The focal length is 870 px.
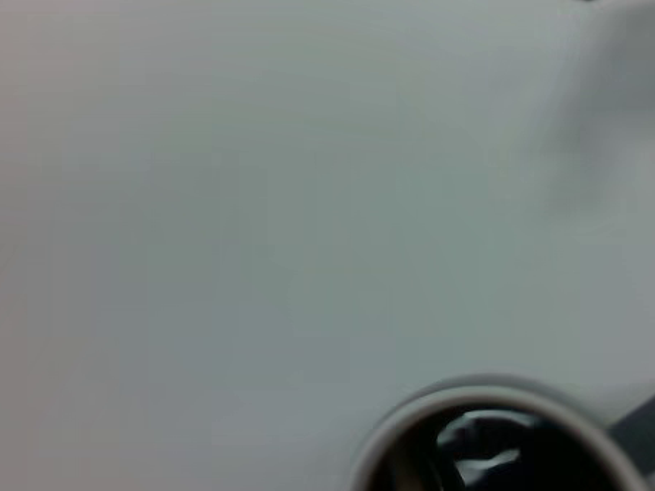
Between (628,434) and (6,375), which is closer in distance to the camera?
(628,434)

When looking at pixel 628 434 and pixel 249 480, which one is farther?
pixel 249 480

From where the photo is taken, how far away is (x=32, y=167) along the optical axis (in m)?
0.373

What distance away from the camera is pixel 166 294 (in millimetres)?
347

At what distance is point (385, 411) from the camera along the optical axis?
1.038ft

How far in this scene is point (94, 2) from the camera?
15.10 inches

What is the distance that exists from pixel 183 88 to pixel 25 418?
0.148m

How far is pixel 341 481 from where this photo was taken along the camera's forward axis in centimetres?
31.5

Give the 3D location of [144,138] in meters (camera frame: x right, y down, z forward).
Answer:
(-0.076, -0.045, 0.364)

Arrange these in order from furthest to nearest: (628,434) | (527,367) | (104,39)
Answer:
(104,39) → (527,367) → (628,434)

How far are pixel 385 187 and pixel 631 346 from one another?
0.103 metres

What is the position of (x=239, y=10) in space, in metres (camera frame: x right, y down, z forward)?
(-0.037, -0.099, 0.365)

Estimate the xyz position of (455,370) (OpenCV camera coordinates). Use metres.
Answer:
(0.045, 0.044, 0.314)

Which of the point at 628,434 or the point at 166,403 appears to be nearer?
the point at 628,434

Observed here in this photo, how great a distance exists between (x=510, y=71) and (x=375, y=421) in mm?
139

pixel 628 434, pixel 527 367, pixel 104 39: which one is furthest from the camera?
pixel 104 39

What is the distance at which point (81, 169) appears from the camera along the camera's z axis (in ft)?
1.205

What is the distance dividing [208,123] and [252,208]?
0.042m

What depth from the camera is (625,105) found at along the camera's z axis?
1.048ft

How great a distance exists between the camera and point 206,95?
36.1cm

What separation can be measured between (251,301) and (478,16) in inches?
5.54

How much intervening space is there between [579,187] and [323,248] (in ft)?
0.313

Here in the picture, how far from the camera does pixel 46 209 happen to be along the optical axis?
1.205 ft
